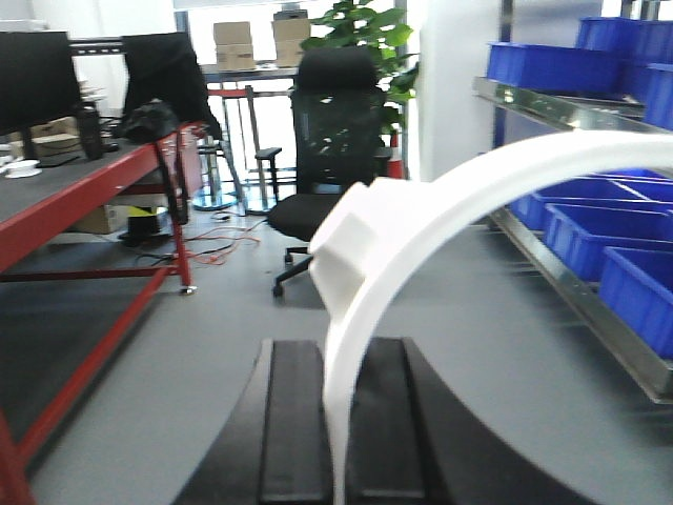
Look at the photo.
(1) Tell me if the leafy potted plant @ 364,26 is beyond 2.3 metres from the camera.
(A) Yes
(B) No
Solution: A
(2) Tell me if the spot at 41,331 is beyond 3.7 metres from the camera.
(A) Yes
(B) No
Solution: B
(3) Tell me if the spot at 507,71 is beyond 0.9 metres from the camera.
(A) No
(B) Yes
Solution: B
(4) Tell me if the spot at 630,33 is beyond 1 metre from the camera.
(A) Yes
(B) No
Solution: A
(5) Tell me if the spot at 277,26 is beyond 4.8 metres from the camera.
(A) Yes
(B) No
Solution: B
(6) Tell me if the spot at 508,308 is beyond 4 metres from the camera.
(A) Yes
(B) No
Solution: B
(7) What's the straight distance from the spot at 630,33 over to the leafy potted plant @ 364,26?
(A) 0.80 metres
(B) 1.52 metres
Solution: B
(8) How far away does the spot at 507,91 sit from the point where this was shot?
(A) 1.27 metres
(B) 3.68 metres
(C) 2.17 metres
(D) 0.75 metres
Solution: C
